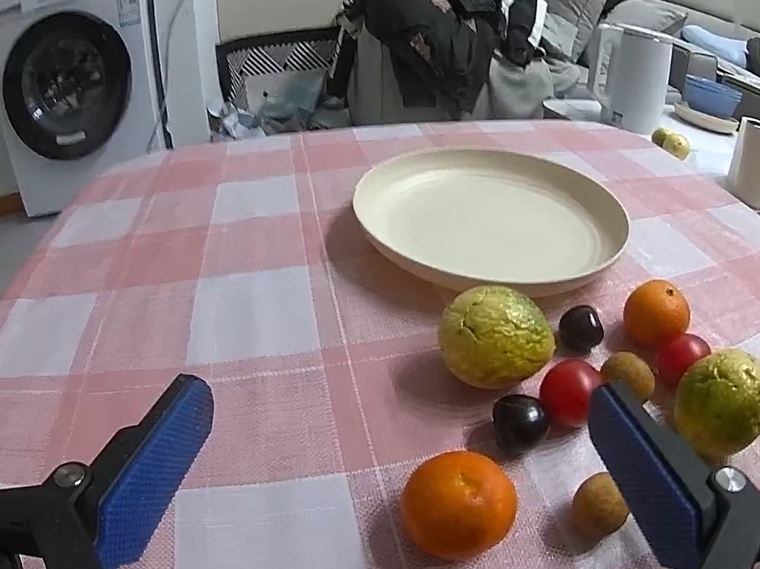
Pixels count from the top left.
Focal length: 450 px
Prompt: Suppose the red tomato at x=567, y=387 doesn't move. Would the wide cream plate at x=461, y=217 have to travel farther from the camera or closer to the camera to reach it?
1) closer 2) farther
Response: 1)

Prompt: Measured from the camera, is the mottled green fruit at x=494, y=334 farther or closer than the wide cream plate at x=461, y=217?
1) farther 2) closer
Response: 2)

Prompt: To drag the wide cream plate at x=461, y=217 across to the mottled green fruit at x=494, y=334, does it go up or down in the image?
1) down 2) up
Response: 1)

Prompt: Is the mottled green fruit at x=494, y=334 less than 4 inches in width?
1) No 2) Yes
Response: 2)

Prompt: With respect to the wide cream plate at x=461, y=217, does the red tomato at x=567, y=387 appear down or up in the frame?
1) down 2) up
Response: 1)

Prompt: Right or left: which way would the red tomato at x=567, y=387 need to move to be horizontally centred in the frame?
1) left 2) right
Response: 1)

